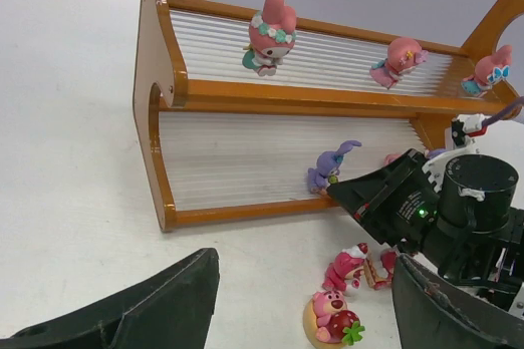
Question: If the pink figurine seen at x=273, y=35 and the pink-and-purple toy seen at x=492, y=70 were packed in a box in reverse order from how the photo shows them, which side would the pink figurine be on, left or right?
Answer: right

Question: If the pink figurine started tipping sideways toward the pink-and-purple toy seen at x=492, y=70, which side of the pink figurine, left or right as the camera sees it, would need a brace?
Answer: right

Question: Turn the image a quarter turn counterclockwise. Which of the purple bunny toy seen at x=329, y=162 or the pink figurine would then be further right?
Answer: the purple bunny toy

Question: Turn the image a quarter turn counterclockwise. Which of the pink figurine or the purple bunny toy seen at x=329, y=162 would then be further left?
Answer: the pink figurine

